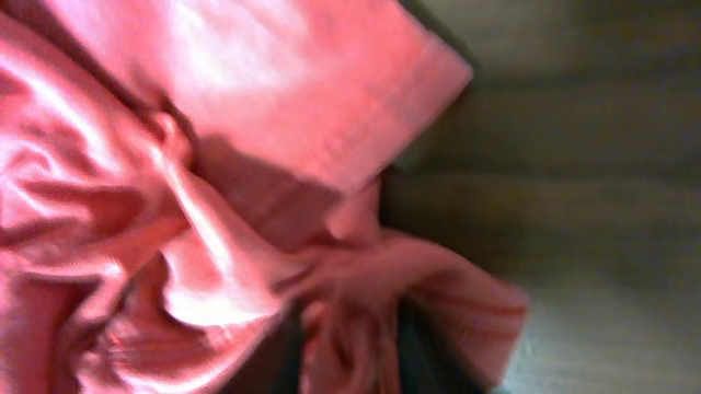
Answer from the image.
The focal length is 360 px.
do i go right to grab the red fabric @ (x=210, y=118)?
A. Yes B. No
B
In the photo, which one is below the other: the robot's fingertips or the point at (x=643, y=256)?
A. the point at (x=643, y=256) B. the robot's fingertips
B
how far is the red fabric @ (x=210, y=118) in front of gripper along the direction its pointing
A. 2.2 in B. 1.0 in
A
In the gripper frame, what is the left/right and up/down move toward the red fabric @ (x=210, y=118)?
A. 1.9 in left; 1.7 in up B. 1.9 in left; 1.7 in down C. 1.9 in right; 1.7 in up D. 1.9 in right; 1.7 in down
A
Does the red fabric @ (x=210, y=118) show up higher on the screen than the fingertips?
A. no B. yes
B
